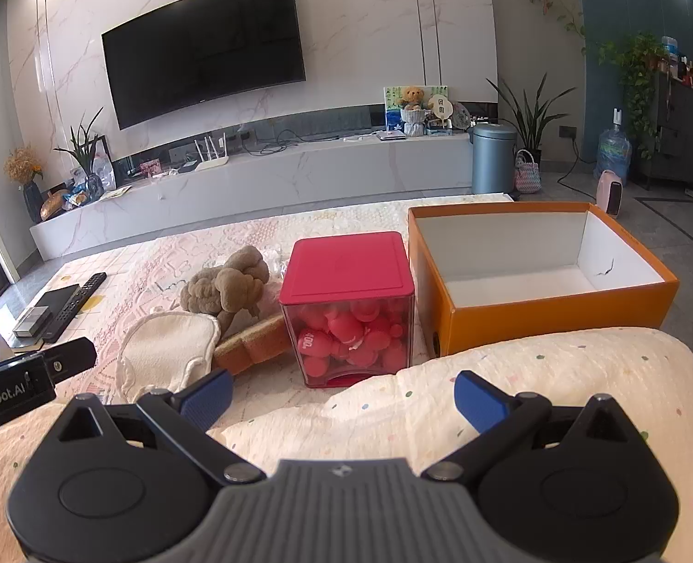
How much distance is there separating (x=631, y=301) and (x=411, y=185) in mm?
1698

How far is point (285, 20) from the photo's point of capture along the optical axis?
4.713ft

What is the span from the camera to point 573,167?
6.608 feet

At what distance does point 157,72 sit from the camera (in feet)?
4.97

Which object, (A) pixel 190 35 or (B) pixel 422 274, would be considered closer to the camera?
(B) pixel 422 274

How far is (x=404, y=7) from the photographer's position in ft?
4.88

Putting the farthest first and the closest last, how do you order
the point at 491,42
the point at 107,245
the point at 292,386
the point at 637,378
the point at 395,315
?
the point at 107,245 > the point at 491,42 > the point at 292,386 > the point at 395,315 > the point at 637,378

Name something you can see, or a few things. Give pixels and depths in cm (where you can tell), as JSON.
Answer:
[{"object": "orange box", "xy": [549, 312], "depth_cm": 26.7}, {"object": "red-lidded clear box", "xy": [350, 316]}]

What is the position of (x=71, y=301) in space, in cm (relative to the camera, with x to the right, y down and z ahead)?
(-57.5, 3.6, 55.4)

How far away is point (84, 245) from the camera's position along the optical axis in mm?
1933

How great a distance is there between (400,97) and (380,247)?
70.16 inches

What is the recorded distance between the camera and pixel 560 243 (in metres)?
0.45

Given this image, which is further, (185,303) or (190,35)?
(190,35)

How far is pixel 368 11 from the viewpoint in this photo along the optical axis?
1504 millimetres

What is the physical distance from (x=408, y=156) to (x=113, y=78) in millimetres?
1870

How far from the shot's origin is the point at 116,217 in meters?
1.85

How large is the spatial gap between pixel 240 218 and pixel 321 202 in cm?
46.8

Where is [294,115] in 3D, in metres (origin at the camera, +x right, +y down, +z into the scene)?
(-0.304, -0.978, 1.857)
